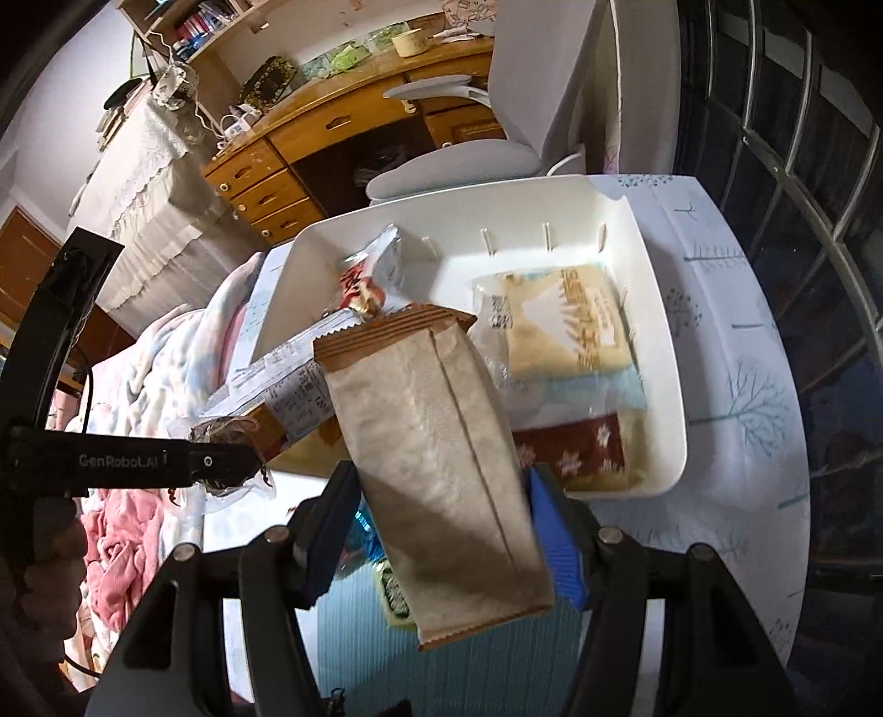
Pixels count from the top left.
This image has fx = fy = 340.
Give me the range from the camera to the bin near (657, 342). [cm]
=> 17.9 centimeters
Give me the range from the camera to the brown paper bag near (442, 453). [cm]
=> 10.9 centimeters
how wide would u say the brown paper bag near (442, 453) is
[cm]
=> 5.3 centimeters
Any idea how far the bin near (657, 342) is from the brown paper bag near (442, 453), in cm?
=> 15.8 centimeters
